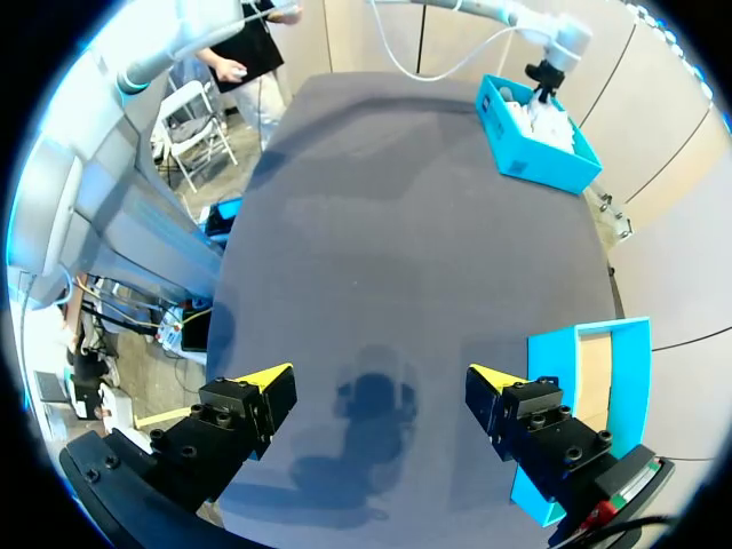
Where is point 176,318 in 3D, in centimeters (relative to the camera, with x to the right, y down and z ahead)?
(-95.6, 17.4, 80.9)

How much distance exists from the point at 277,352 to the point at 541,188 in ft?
2.450

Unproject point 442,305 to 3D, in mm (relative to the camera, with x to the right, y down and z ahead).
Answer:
(109, 45, 425)

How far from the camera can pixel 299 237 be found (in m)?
0.465

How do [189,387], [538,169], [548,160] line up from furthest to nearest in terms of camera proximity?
1. [189,387]
2. [538,169]
3. [548,160]

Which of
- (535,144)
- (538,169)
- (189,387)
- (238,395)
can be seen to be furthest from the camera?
(189,387)

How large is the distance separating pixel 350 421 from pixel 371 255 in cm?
30.6

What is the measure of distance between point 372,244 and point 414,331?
0.598 feet

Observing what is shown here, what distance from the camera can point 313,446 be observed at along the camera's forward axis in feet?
1.130

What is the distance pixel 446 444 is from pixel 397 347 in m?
0.206

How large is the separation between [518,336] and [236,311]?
559 millimetres

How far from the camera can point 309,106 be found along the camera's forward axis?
2.023 ft

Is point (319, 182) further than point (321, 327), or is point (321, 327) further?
point (319, 182)

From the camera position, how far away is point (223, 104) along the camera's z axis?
1.668 m

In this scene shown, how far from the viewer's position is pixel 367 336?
0.408 meters

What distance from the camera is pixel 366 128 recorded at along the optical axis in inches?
22.43

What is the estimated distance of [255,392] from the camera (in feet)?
0.235

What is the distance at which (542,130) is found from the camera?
0.493 m

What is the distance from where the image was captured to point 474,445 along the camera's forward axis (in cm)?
34.4

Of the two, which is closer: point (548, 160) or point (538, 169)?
point (548, 160)

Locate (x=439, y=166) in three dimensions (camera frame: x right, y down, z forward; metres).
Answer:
(0.140, -0.279, 0.525)

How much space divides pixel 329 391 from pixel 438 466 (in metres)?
0.245

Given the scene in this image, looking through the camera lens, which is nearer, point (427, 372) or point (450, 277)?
point (427, 372)
